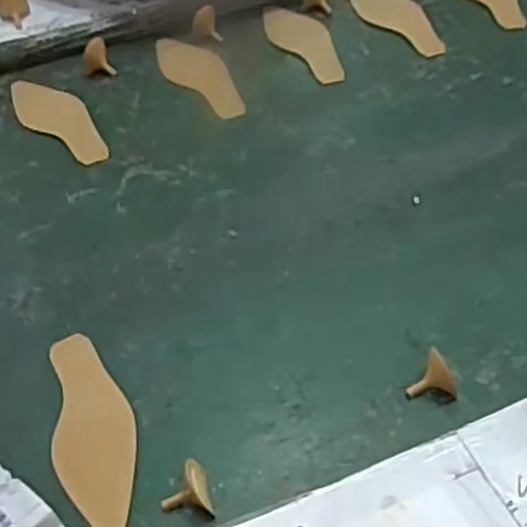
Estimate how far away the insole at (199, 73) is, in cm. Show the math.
Edges: (156, 42), (245, 107)
True size ~ 16.5 cm
Size in the image = sqrt((245 - 156)**2 + (107 - 42)**2) = 110 px
Focal length ~ 720 px
Distance from the camera = focal length * true size / size in the image = 720 * 16.5 / 110 = 108.0 cm
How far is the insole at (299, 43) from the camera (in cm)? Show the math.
Edges: (264, 11), (344, 77)
True size ~ 16.1 cm
Size in the image = sqrt((344 - 264)**2 + (77 - 11)**2) = 104 px
Distance from the camera = focal length * true size / size in the image = 720 * 16.1 / 104 = 111.5 cm
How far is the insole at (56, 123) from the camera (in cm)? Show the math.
Edges: (10, 88), (109, 152)
True size ~ 16.6 cm
Size in the image = sqrt((109 - 10)**2 + (152 - 88)**2) = 118 px
Distance from the camera = focal length * true size / size in the image = 720 * 16.6 / 118 = 101.3 cm
